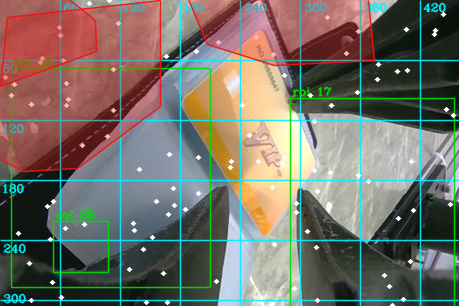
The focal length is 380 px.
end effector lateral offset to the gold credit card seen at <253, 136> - 0.005 meters left
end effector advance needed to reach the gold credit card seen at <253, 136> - 0.032 meters
